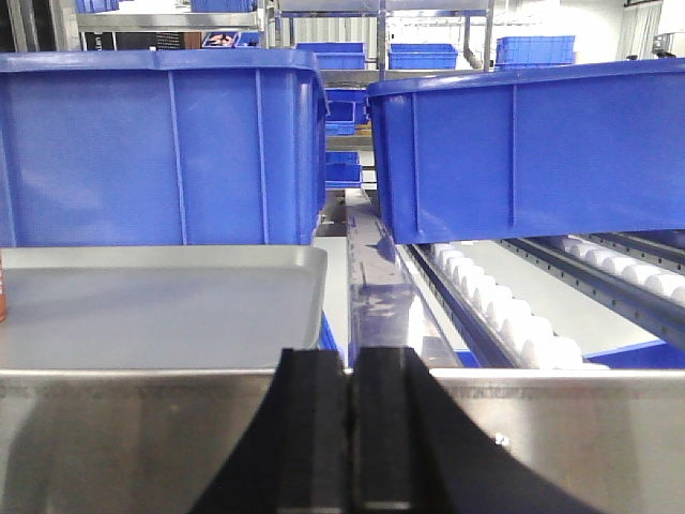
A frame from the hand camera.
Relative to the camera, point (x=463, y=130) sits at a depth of 54.2 centimetres.
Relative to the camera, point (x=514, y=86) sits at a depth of 52.3 centimetres.
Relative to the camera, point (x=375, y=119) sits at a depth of 58.5 centimetres.
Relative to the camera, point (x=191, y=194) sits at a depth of 43.2 centimetres.
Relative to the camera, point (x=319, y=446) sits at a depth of 8.1 centimetres.
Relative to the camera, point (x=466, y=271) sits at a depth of 53.3 centimetres.
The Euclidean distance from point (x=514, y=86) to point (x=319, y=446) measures 50.9 centimetres.
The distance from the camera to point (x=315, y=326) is 31.7 centimetres.
